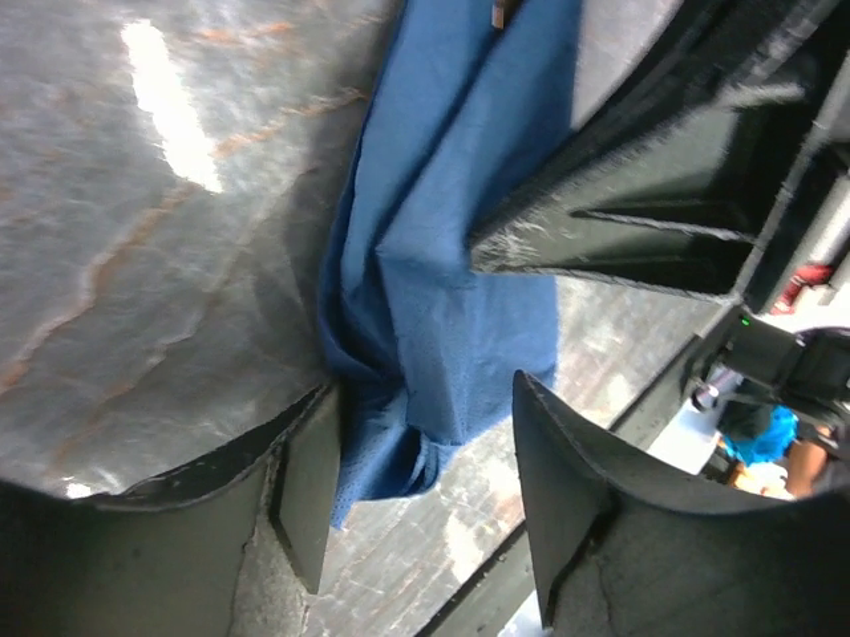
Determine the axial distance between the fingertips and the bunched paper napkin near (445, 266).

1.4 inches.

